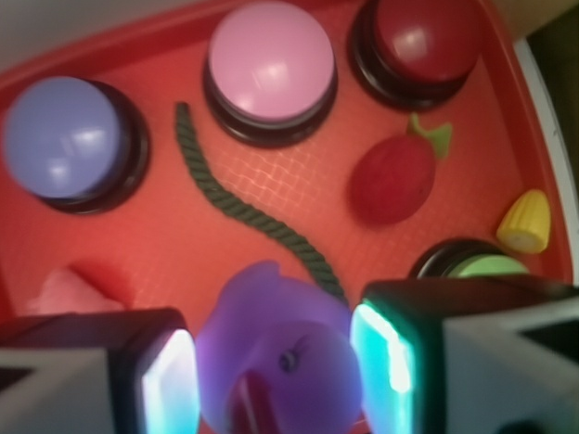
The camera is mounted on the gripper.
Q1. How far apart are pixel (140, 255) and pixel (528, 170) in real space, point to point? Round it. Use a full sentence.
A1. The real-world distance between pixel (140, 255) and pixel (528, 170) is approximately 28 centimeters.

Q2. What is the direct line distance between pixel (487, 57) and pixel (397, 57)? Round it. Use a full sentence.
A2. From pixel (487, 57) to pixel (397, 57) it is 9 centimeters.

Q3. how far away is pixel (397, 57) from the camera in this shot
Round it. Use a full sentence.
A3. Along the camera's viewing axis, pixel (397, 57) is 18 centimeters out.

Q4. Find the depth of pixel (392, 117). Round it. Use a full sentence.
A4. The depth of pixel (392, 117) is 21 centimeters.

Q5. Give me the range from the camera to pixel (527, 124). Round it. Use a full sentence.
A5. From where the picture was taken, pixel (527, 124) is about 21 centimeters away.

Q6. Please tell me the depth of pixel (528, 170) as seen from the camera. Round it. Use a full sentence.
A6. As far as I can tell, pixel (528, 170) is 22 centimeters from the camera.

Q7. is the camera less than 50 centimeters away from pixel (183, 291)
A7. yep

